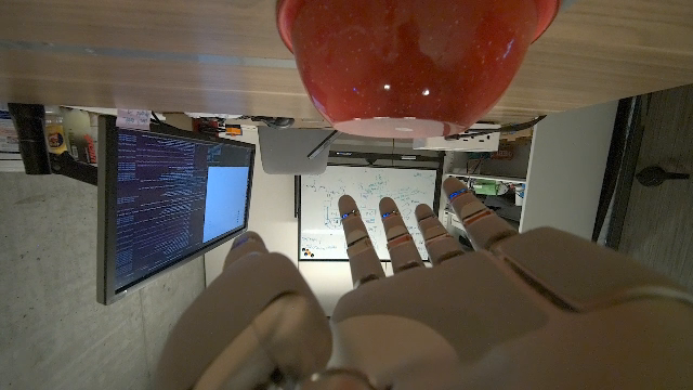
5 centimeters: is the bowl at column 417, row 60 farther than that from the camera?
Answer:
yes
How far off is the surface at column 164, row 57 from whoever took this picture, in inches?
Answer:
8.1 inches or so.
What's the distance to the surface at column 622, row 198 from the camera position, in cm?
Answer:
Approximately 123.7 centimeters.
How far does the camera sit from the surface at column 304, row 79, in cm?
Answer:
It's about 14.5 centimeters away.
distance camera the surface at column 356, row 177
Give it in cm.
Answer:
Approximately 200.2 centimeters.
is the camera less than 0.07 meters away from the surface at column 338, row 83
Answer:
no
